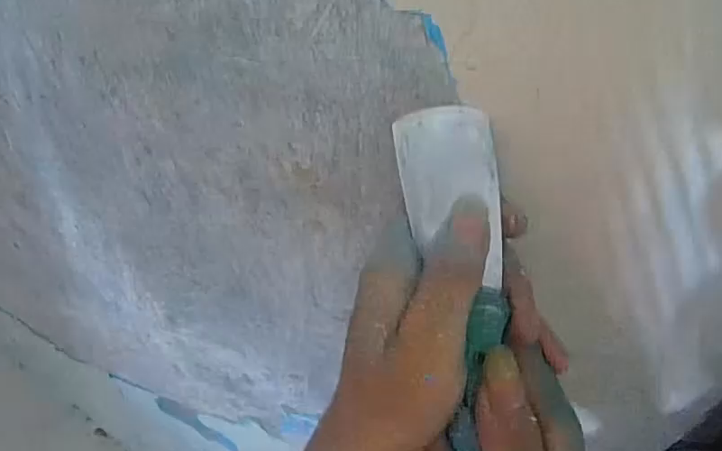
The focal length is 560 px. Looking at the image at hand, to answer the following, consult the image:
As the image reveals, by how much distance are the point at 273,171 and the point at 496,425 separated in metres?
0.16

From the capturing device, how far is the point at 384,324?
0.21m

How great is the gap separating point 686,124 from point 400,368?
0.496 ft

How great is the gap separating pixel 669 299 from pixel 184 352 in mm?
422

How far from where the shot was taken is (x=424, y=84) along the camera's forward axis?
21.8 centimetres

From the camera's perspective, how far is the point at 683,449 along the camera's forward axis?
0.45 m

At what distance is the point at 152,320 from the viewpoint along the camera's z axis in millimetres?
476

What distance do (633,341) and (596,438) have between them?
17.8cm

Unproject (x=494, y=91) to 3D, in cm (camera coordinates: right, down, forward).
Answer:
(5.3, -5.3, 21.2)

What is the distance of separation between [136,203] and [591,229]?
0.27 metres

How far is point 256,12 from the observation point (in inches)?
8.39

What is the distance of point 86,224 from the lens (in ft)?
1.26

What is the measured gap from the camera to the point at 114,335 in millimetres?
542

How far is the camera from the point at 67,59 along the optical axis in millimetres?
260

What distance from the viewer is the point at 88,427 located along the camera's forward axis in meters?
0.94

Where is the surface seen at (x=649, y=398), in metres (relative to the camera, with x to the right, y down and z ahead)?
(0.222, 0.141, 0.378)

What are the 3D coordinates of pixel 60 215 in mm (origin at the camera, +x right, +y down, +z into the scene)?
(-234, -2, 388)
